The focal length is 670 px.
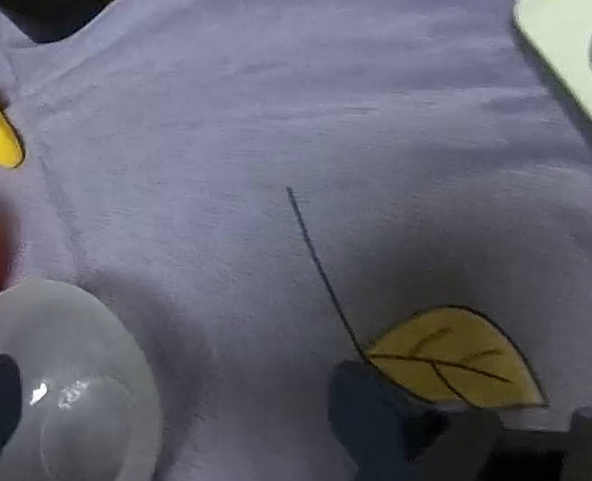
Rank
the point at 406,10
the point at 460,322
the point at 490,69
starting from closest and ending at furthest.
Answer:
the point at 460,322 → the point at 490,69 → the point at 406,10

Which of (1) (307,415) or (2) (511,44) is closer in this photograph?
(1) (307,415)

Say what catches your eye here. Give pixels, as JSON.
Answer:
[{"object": "clear plastic bowl", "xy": [57, 408]}]

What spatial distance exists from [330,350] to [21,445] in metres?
0.121

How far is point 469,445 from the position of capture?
0.085m

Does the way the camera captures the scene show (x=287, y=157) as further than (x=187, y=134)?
No

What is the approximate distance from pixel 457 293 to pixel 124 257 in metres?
0.124

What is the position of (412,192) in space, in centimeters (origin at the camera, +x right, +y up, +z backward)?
(3.8, 1.5, -21.5)

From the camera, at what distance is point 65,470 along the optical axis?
217 mm

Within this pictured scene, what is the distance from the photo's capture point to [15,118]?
0.984 feet

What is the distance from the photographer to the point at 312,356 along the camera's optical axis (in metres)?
0.205

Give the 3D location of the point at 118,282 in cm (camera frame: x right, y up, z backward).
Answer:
(-6.6, -1.6, -24.2)

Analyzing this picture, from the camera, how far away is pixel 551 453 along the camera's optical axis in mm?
83

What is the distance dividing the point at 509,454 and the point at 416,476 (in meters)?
0.017

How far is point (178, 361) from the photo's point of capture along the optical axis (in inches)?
8.70

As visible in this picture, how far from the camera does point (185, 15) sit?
0.929ft

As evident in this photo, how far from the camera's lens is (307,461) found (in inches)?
7.53

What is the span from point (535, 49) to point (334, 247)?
96 millimetres
